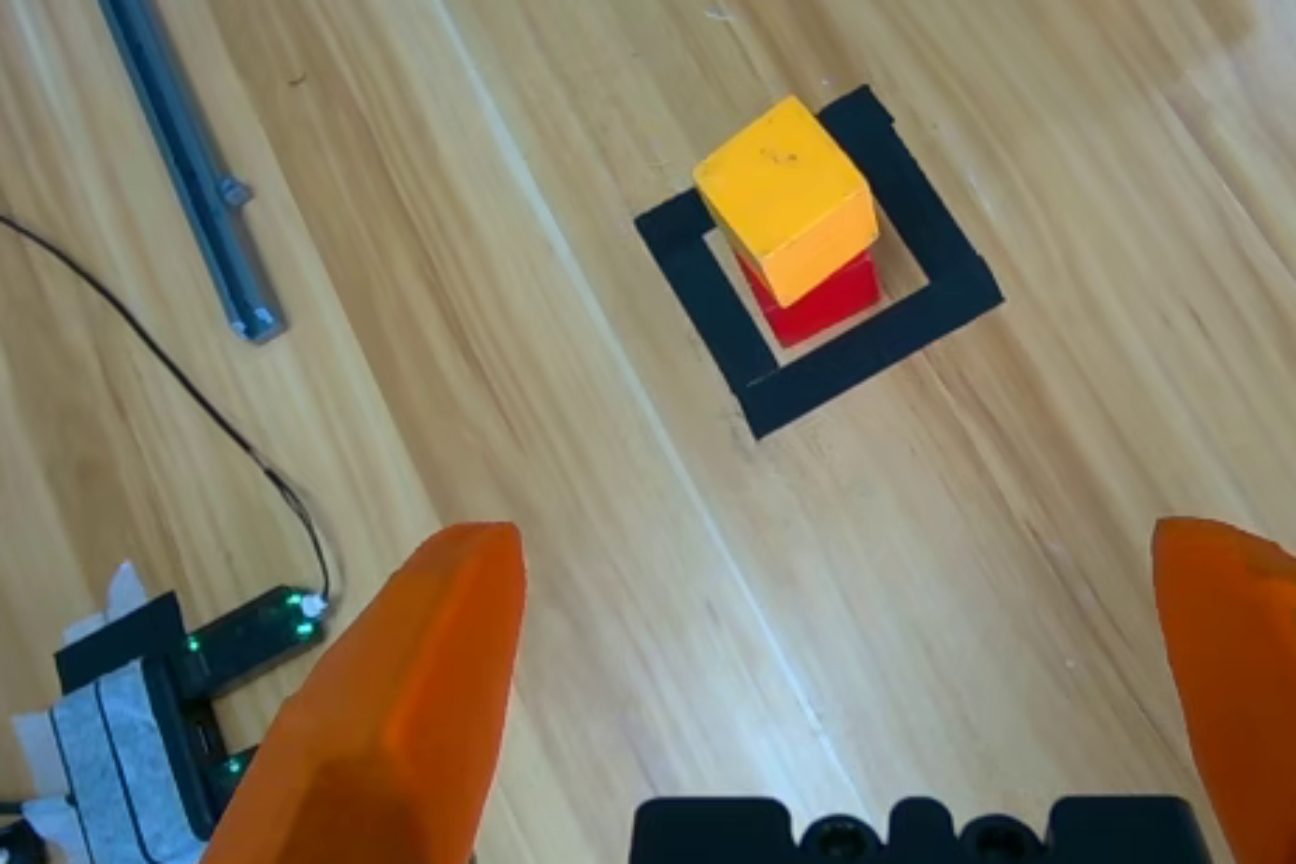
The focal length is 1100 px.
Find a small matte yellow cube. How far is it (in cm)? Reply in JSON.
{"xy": [786, 194], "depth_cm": 32.6}
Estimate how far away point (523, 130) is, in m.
0.437
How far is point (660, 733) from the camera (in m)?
0.383
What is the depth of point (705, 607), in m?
0.389
